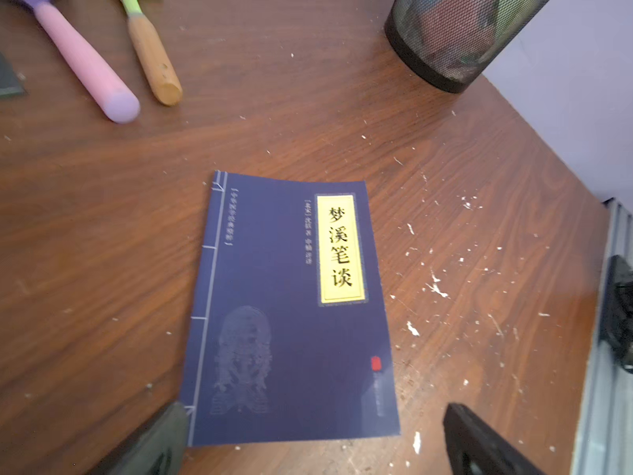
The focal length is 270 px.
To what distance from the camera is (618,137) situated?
520 mm

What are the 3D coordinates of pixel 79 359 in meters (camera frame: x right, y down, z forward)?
(-0.133, 0.064, 0.145)

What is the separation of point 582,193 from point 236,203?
623mm

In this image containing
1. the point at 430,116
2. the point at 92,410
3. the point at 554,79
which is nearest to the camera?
the point at 92,410

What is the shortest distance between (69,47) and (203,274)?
0.194m

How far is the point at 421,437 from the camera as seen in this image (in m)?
0.197

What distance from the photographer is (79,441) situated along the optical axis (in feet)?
0.431

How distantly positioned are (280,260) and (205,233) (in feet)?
0.197

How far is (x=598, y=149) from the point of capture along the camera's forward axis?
1.785ft

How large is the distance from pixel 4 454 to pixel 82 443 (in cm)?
3.0

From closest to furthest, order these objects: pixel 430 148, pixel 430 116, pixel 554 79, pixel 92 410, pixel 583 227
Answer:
pixel 92 410 → pixel 430 148 → pixel 430 116 → pixel 583 227 → pixel 554 79

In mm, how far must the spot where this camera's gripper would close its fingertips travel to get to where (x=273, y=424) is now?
96

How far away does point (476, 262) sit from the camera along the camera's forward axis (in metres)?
0.304

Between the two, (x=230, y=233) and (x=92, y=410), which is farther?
(x=230, y=233)

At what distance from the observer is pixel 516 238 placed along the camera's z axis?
0.354 meters

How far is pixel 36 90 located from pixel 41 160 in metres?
0.060

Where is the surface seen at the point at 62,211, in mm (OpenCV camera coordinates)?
(-165, -15, 174)

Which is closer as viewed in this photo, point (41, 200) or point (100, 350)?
point (100, 350)

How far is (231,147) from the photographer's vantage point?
24.4cm

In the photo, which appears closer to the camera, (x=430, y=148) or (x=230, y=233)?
(x=230, y=233)

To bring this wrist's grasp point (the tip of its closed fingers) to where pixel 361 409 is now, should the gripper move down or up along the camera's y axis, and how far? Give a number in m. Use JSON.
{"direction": "down", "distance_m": 0.062}

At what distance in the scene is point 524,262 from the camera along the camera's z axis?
1.110ft

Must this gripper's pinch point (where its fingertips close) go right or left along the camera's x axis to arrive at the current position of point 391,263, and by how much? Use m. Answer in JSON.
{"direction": "right", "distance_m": 0.073}

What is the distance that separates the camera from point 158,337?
0.535ft

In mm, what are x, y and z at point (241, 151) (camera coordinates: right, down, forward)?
(-68, -72, 246)

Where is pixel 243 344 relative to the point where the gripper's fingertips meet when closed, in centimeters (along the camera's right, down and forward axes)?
(-4.9, 1.3, 8.5)

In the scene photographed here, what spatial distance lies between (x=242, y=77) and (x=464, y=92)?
0.398 m
